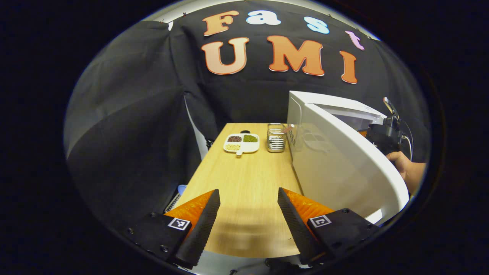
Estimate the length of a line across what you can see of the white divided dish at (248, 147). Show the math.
Physical size ≈ 15.6 cm
Opposite edges: (224, 144), (259, 144)
Apparent size = 259 − 224 = 35 px
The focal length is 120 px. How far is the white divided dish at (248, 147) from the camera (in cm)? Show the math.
Depth = focal length × physical size ÷ apparent size = 120 × 15.6 ÷ 35 = 53.5 cm
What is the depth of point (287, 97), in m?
0.713
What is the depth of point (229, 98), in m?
0.788
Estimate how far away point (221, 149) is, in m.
0.531
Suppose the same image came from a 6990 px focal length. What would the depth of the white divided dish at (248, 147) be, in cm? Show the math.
Depth = focal length × physical size ÷ apparent size = 6990 × 15.6 ÷ 35 = 3115.5 cm
